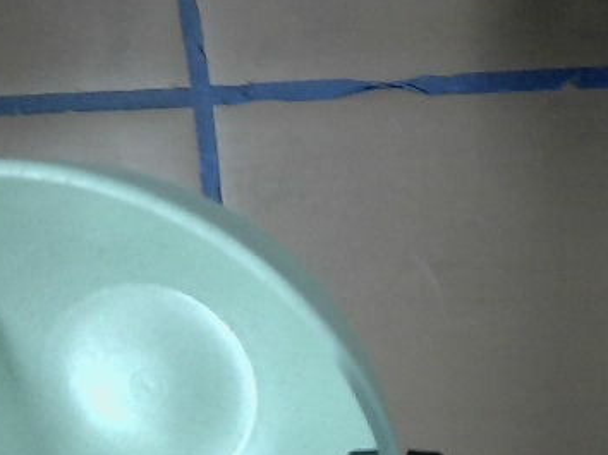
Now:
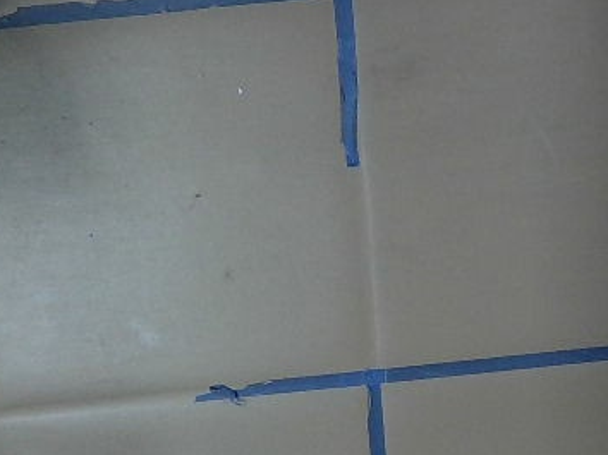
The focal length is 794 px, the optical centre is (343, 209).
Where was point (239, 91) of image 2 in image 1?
hidden
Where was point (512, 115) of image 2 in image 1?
[391, 248]
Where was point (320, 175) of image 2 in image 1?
hidden
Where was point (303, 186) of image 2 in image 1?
hidden
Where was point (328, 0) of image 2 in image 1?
[189, 112]
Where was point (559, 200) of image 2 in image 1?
[446, 343]
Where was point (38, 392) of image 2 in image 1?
out of view
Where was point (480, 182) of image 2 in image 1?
[356, 316]
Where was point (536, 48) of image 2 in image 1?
[418, 177]
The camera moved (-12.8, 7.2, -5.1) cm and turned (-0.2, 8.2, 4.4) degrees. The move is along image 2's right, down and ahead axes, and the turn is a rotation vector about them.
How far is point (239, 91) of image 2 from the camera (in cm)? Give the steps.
In image 1: hidden, so can't triangulate
Depth by eye ≈ 44.4 cm
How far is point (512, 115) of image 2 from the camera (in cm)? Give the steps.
In image 1: (391, 248)
Lens distortion: small
With the camera's turn undone = (391, 248) rotated by (0.2, -8.2, -4.4) degrees = (280, 246)
Parallax in x = 280 − 512 = -232 px
Pixels from centre = 280 − 343 = -63 px
Depth = (focal length × move right − pixels from centre × move ahead) ÷ parallax = (794 × (-12.8) − (-63) × (-5.1)) ÷ (-232) = (-10163.2 − 321.3) ÷ (-232) = -10484.5 ÷ (-232) = 45.2 cm
